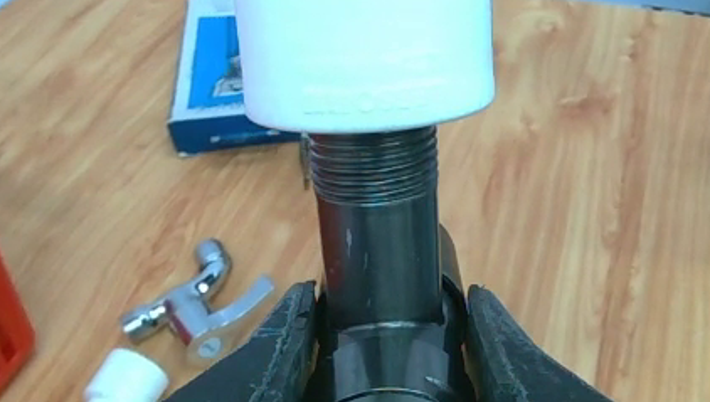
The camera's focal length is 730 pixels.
camera to the blue box at column 212, row 76 distance pls
Answer in centimeters. Leave out the unit. 59.8
is the small white fitting at column 118, row 386 further away than 70 centimeters from cam
(Y/N) N
closer one? point column 451, row 313 / the chrome faucet at column 196, row 298 point column 451, row 313
